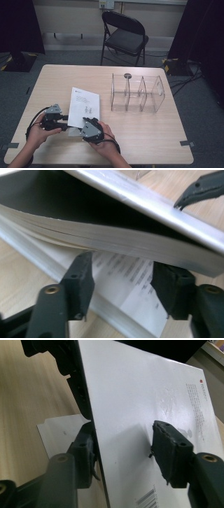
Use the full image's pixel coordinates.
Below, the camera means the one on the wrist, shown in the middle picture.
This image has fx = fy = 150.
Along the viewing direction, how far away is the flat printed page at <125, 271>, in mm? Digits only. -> 157
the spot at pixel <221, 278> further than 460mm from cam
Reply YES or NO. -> NO
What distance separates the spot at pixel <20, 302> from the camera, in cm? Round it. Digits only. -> 13
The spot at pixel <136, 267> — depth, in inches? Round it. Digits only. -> 6
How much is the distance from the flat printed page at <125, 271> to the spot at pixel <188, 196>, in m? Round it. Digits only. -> 0.09
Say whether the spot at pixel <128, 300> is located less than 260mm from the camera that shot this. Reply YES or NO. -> YES
